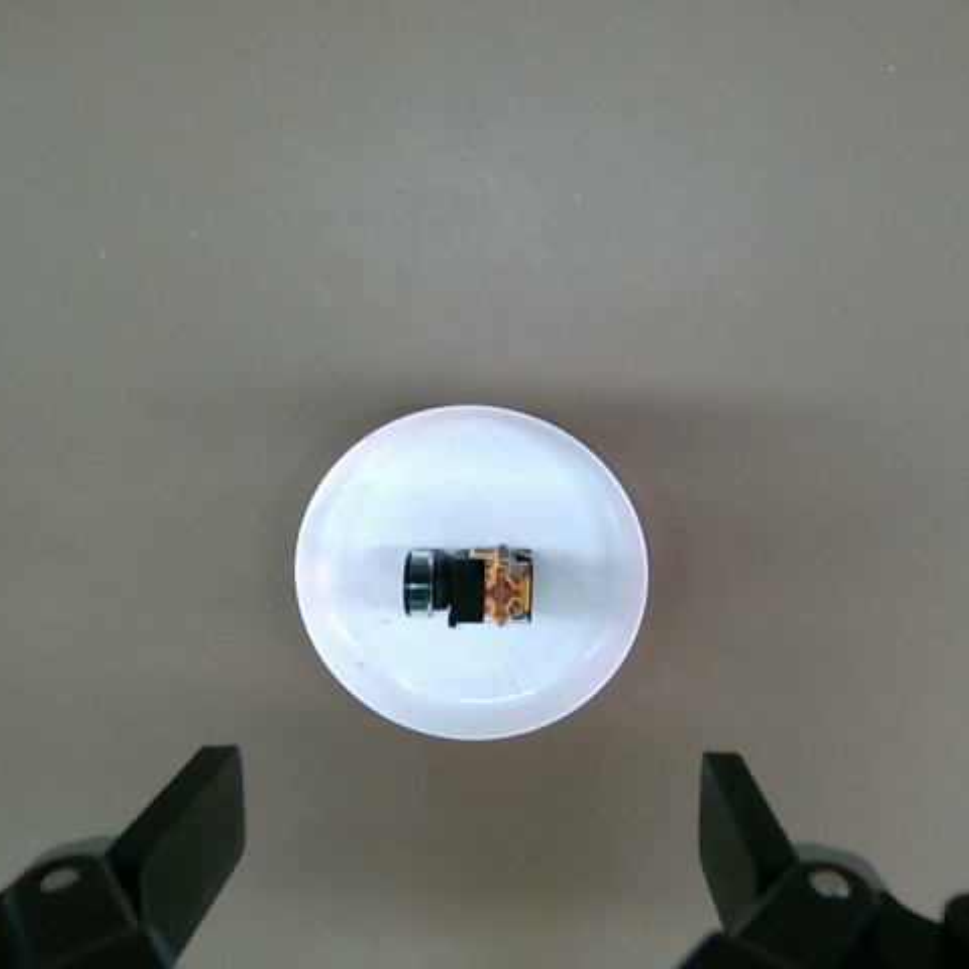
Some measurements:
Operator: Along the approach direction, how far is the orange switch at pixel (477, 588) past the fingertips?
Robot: about 23.2 cm
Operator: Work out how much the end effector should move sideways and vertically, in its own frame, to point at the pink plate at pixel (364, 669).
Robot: 7.8 cm to the left, 7.1 cm down
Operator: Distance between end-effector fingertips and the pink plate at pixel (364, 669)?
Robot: about 28.0 cm
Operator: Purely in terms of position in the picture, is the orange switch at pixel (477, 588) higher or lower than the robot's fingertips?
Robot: higher
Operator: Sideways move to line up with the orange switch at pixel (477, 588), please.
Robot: 1.4 cm to the left
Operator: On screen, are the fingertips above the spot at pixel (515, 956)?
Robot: yes
